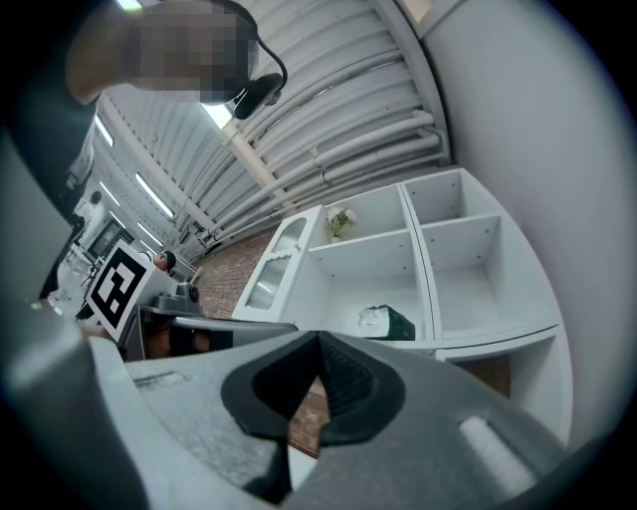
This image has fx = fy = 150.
1. Who's farther from the camera here, point <397, 137> or point <412, 350>?
(A) point <397, 137>
(B) point <412, 350>
A
2. how far past point <430, 220> is point <217, 272>, depth-wise
(A) 2 feet
(B) 5 feet
(C) 3 feet
B
3. Tell me the distance between the camera and point <302, 147>.
(A) 3 feet
(B) 5 feet
B
4. Along the viewing direction, how far away is point <305, 158>?
(A) 9 feet
(B) 3 feet
(C) 2 feet
(D) 5 feet
D
